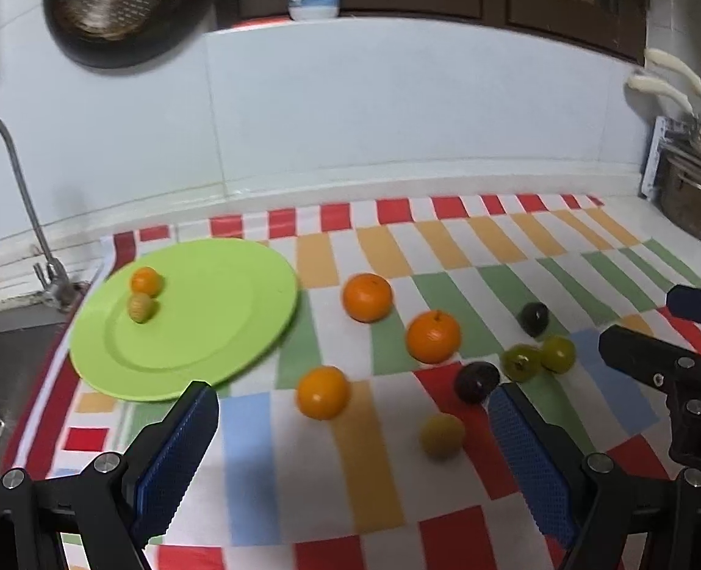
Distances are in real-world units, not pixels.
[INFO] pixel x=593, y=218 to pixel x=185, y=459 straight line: 56.6 centimetres
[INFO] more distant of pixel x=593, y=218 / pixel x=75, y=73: pixel x=593, y=218
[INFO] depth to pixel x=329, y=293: 34.0 centimetres
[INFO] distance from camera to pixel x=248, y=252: 37.2 centimetres
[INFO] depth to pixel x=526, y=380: 24.1 centimetres
